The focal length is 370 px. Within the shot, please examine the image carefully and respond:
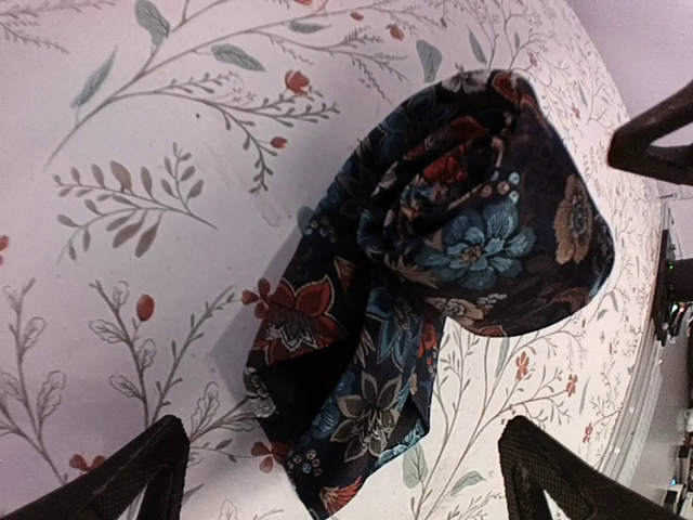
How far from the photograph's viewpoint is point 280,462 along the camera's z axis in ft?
0.378

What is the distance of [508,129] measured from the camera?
0.296 feet

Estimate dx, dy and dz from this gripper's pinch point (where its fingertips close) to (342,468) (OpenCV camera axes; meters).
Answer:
(0.000, 0.015, 0.009)

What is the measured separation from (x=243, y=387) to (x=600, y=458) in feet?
1.073

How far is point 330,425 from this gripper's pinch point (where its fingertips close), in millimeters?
10

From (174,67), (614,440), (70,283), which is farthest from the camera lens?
(614,440)

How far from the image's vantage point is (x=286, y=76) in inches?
5.44

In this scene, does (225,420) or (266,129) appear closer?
(225,420)

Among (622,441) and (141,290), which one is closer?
(141,290)

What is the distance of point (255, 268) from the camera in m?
0.122

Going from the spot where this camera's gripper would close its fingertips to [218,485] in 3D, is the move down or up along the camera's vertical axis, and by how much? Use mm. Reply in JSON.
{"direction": "down", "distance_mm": 26}

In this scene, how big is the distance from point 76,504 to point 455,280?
10.6 cm

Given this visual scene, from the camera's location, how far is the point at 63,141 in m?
0.093

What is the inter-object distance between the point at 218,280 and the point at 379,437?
75mm

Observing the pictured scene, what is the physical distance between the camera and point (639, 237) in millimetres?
349

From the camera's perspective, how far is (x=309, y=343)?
0.111 meters

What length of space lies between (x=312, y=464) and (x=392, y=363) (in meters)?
0.042

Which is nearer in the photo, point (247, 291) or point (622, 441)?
point (247, 291)

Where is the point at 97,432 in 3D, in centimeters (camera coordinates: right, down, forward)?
(-7.6, 5.5, 8.8)

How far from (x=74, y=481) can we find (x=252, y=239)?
0.091 meters

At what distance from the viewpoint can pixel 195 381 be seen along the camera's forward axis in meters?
0.106

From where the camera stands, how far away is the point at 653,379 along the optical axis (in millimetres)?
339

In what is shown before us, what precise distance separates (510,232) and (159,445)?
105mm

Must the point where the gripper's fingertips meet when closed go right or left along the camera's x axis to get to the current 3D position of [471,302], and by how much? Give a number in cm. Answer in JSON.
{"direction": "right", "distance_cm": 3.8}

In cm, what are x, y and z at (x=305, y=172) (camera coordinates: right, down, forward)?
(-1.4, -3.1, 13.6)

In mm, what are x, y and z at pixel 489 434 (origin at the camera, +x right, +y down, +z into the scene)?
(77, 95, 168)

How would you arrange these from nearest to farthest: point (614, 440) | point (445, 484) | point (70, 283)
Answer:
1. point (70, 283)
2. point (445, 484)
3. point (614, 440)
